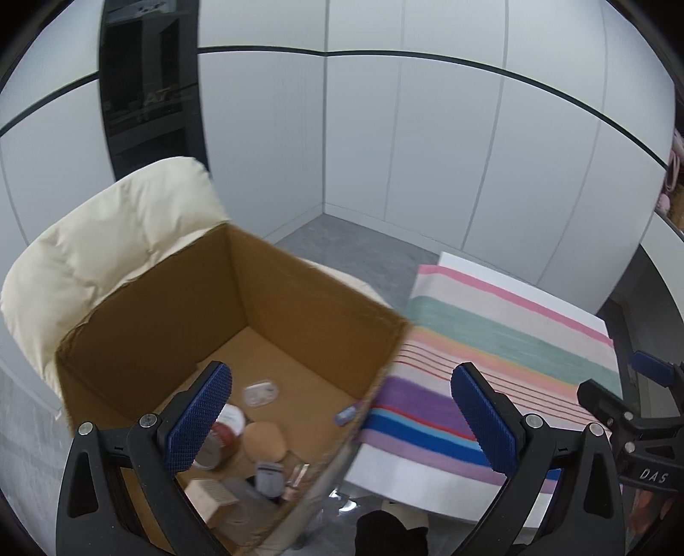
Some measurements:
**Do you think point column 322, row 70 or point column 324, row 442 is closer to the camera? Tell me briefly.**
Closer: point column 324, row 442

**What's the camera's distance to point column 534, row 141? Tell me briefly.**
About 0.745 m from the camera.

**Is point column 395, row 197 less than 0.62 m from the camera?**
No.

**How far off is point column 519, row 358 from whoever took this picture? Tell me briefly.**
Estimated at 0.383 m.

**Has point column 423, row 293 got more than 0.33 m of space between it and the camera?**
Yes.

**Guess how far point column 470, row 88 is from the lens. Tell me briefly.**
Around 0.769 m.

